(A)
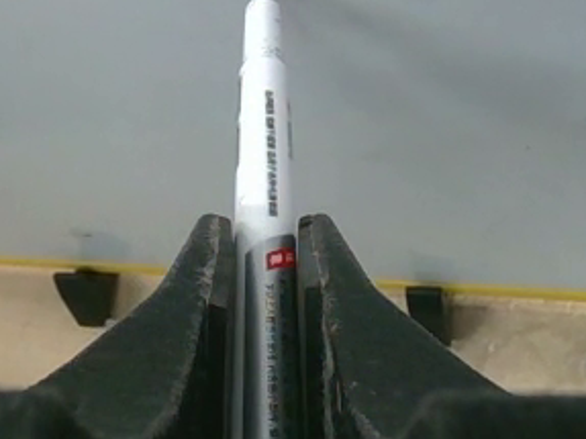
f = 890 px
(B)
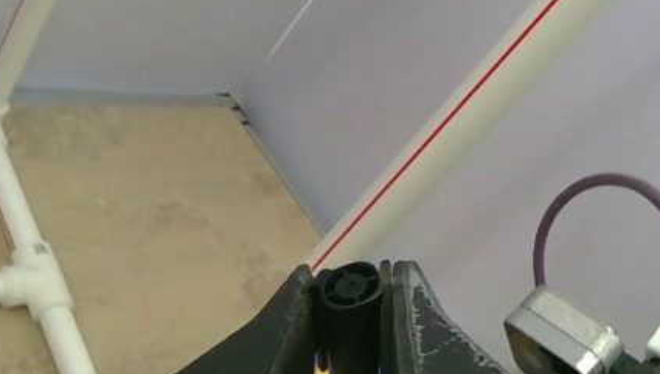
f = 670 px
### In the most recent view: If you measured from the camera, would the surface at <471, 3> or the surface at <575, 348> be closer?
surface at <575, 348>

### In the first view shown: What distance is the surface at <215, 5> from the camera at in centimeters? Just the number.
21.1

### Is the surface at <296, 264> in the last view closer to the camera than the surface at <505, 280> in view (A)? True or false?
false

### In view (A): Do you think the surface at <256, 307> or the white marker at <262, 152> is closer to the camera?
surface at <256, 307>

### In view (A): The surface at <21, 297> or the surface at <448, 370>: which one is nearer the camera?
surface at <448, 370>

